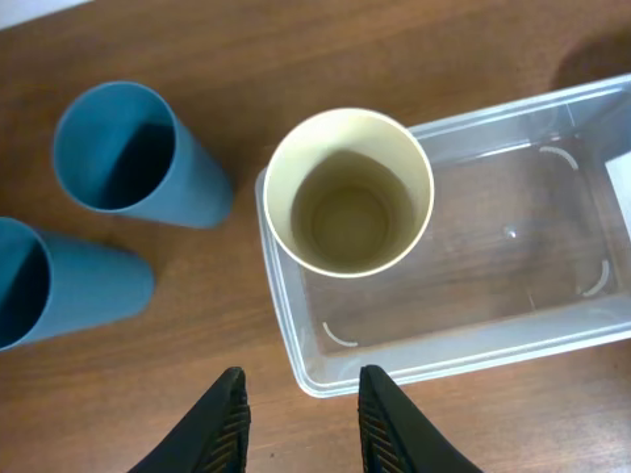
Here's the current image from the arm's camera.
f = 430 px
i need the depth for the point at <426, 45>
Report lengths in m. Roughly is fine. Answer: 0.44
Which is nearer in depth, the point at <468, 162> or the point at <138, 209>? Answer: point at <138, 209>
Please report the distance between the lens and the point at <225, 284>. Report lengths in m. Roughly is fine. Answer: 0.43
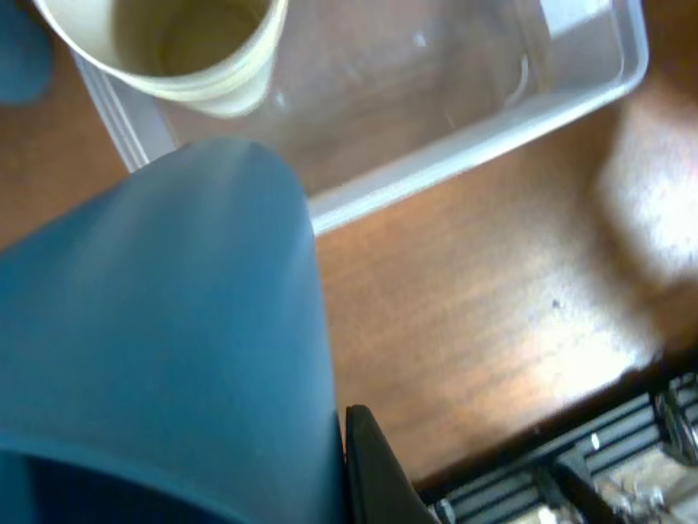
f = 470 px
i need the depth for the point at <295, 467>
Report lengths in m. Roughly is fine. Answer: 0.07
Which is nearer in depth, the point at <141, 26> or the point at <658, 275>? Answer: point at <141, 26>
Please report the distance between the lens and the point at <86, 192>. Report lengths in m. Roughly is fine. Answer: 0.36
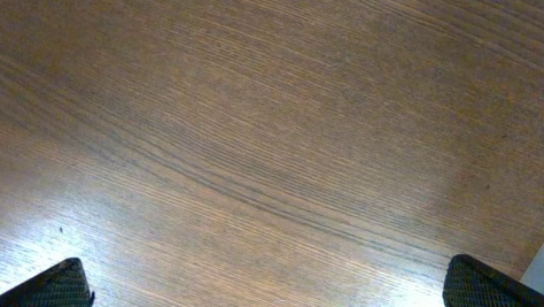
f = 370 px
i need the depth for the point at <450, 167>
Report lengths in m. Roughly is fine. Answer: 0.27
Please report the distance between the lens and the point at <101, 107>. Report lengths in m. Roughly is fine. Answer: 0.27
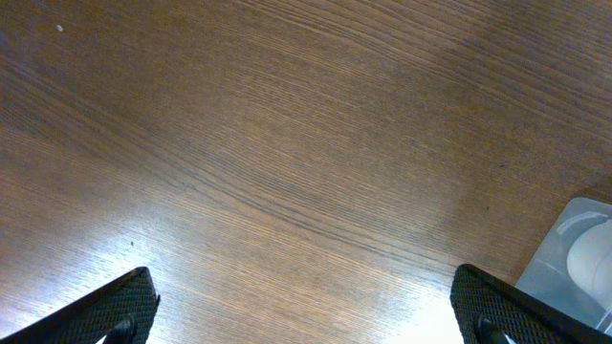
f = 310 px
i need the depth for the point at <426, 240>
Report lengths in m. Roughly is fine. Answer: 0.28
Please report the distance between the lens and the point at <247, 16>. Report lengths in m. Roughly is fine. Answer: 0.25
